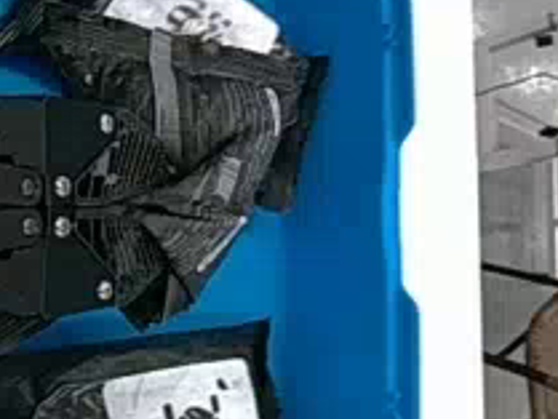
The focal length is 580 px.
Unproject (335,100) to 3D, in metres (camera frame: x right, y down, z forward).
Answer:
(0.030, -0.058, 0.304)

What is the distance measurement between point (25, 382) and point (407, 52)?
21.8cm

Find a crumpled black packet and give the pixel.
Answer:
(220, 132)

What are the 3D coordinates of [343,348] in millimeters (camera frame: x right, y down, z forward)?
(32, 68, 282)

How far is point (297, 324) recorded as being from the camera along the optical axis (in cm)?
30.3

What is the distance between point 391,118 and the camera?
283 mm

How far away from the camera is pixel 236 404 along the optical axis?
253 mm

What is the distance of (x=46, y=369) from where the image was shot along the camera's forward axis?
0.714 feet

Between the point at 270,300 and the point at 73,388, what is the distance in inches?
4.45

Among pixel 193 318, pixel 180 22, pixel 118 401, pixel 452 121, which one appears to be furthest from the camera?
pixel 452 121

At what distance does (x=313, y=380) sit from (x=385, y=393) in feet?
0.139

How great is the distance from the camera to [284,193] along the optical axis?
27.0 centimetres

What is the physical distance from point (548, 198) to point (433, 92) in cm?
195.3

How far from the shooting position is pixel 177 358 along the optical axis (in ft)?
0.811

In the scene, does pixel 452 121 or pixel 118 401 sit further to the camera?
pixel 452 121

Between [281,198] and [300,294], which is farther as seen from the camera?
[300,294]

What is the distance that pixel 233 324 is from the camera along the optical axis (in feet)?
0.953

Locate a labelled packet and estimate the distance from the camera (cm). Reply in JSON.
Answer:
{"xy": [190, 4], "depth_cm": 25.1}

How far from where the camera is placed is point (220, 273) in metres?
0.290
